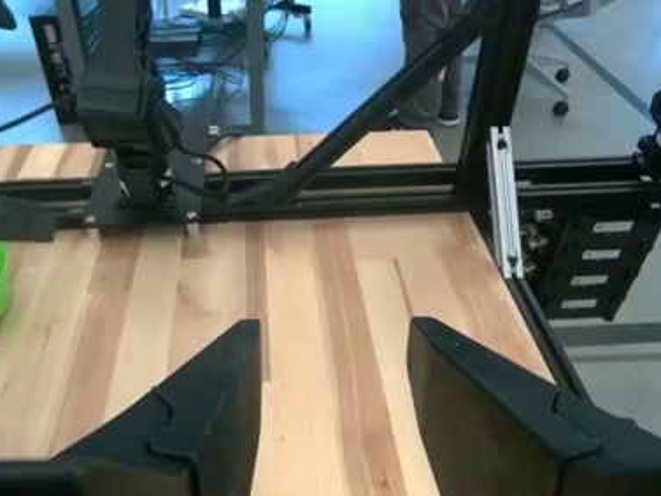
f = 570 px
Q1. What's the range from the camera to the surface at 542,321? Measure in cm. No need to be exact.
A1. In this image, the depth of the surface at 542,321 is roughly 53 centimeters.

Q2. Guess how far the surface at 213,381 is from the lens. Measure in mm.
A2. Measured from the camera, the surface at 213,381 is 75 millimeters away.

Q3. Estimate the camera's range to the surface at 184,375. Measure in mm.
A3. The surface at 184,375 is at a depth of 77 millimeters.

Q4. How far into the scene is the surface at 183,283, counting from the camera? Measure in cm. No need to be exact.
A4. The depth of the surface at 183,283 is 55 centimeters.

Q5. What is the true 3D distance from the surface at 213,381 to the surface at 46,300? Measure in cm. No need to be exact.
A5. The distance of the surface at 213,381 from the surface at 46,300 is about 51 centimeters.

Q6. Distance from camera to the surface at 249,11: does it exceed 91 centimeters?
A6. yes

